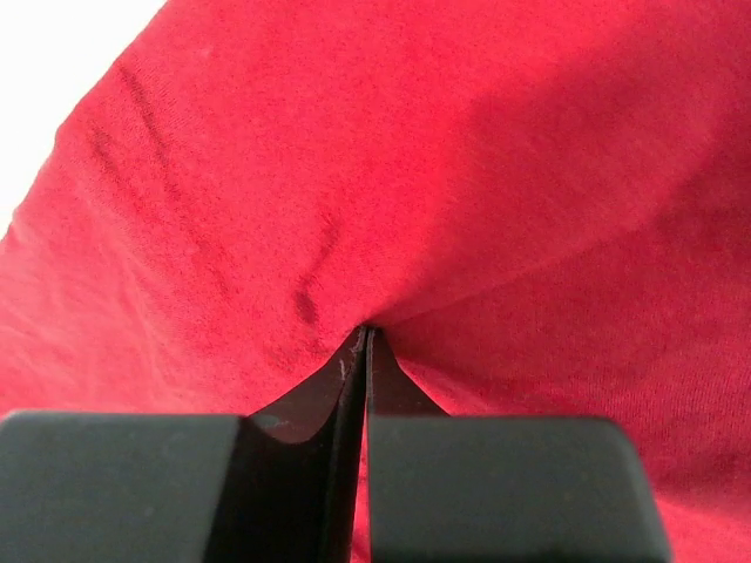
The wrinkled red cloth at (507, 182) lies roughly 6.9 cm from the fingertips.
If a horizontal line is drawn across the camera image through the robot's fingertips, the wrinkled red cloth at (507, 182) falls above it.
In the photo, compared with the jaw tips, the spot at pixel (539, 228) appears higher.
